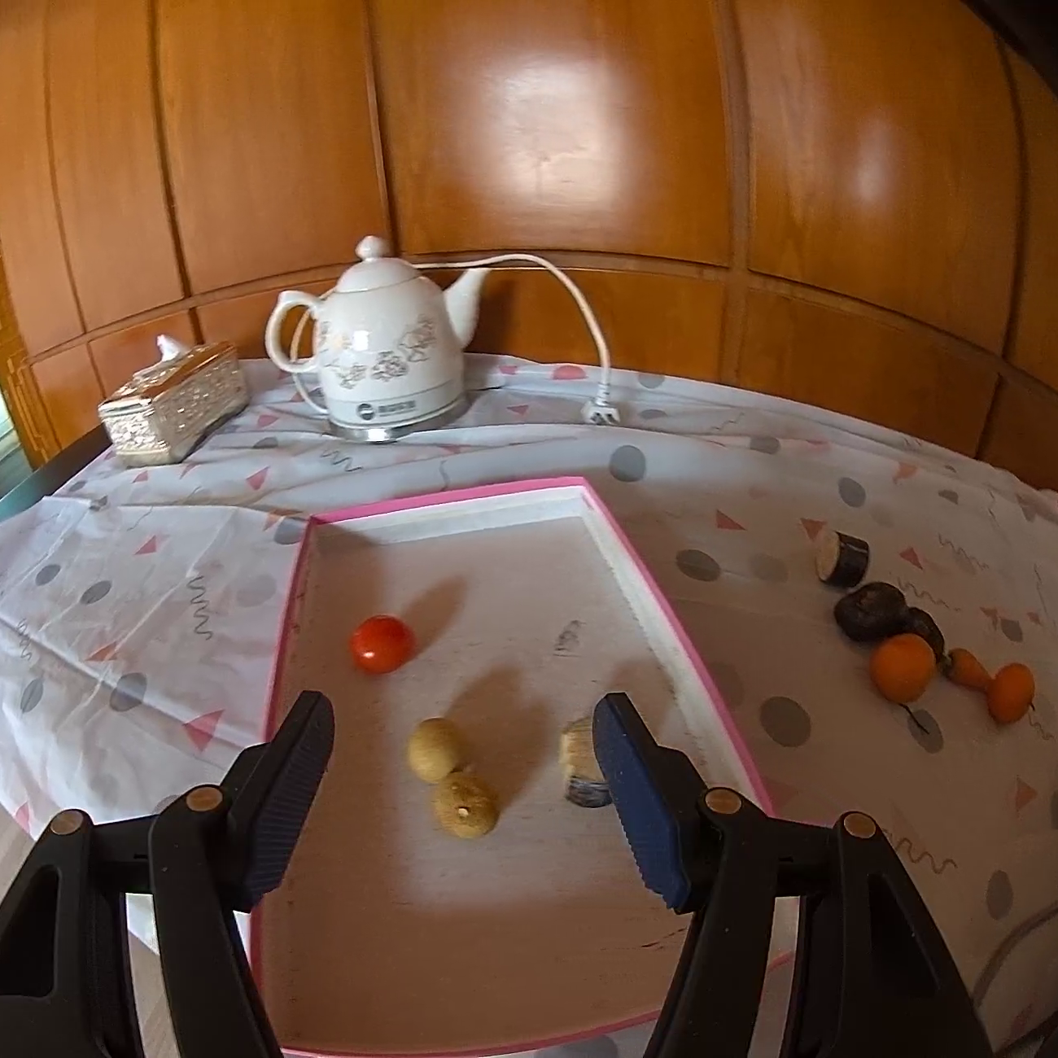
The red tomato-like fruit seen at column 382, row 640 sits 0.236 m from the camera.
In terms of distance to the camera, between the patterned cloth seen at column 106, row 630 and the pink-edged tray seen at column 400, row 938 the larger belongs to the patterned cloth.
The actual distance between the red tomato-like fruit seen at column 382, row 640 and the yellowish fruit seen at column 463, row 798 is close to 0.092 m.
